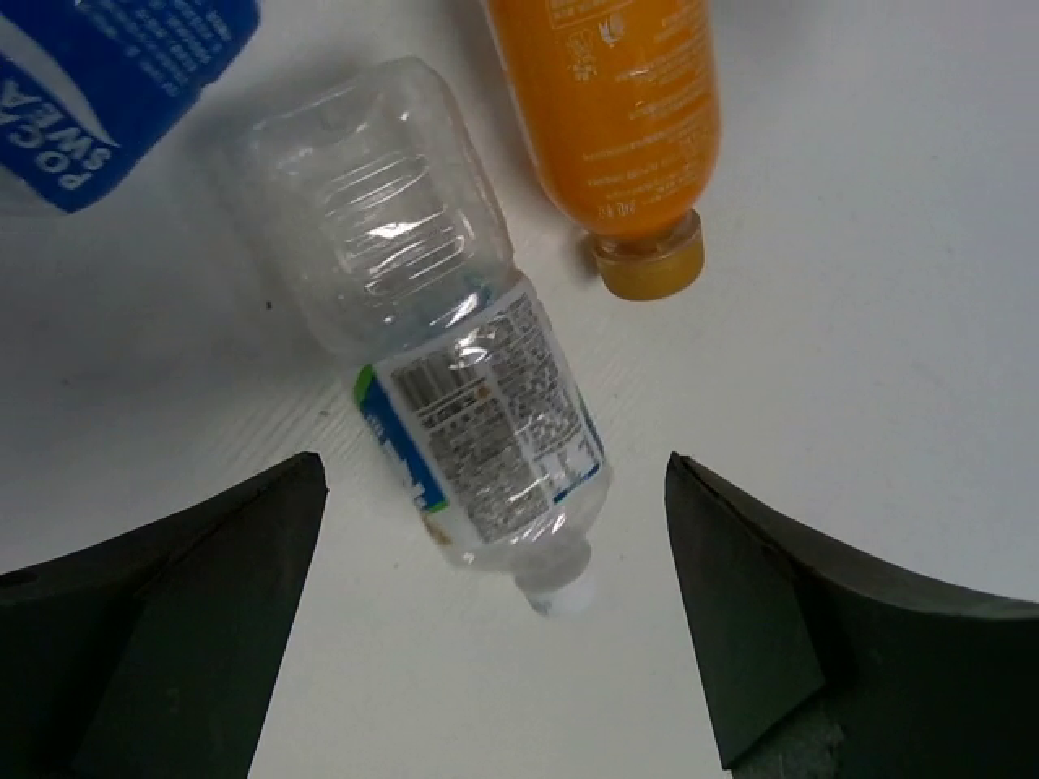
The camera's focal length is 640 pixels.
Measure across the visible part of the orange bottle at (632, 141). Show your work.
Real size: about 6.0 cm
Edges: (532, 154), (719, 131)
Size in the image = sqrt((719 - 532)^2 + (154 - 131)^2) = 188 px
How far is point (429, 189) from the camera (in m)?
0.203
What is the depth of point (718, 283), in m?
0.284
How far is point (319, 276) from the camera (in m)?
0.207
